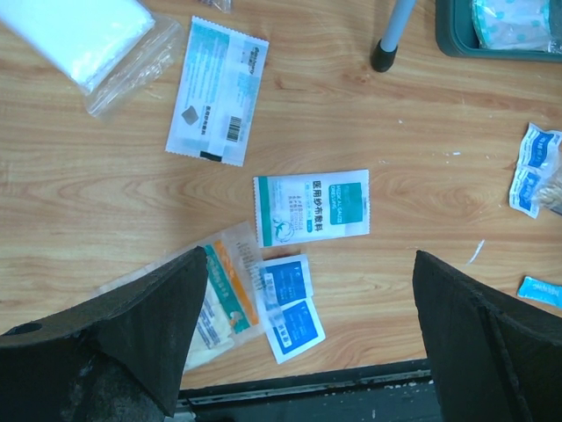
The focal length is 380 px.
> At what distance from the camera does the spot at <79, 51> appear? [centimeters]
25.9 cm
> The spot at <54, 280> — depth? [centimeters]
29.1 cm
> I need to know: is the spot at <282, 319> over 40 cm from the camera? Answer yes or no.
no
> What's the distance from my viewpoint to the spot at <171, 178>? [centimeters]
30.2 cm
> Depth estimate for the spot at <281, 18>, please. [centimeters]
30.6 cm
